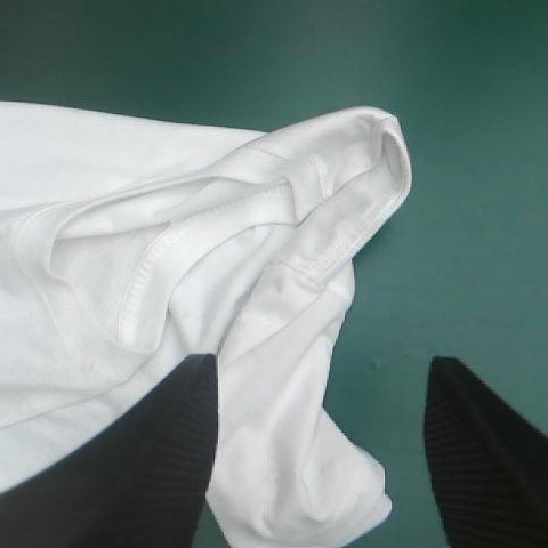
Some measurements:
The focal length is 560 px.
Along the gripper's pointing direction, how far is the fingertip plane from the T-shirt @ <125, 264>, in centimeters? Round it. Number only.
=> 21
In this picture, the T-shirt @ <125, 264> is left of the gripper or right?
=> left
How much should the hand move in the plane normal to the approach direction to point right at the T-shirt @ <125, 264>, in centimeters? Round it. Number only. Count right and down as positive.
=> [-12, 6]
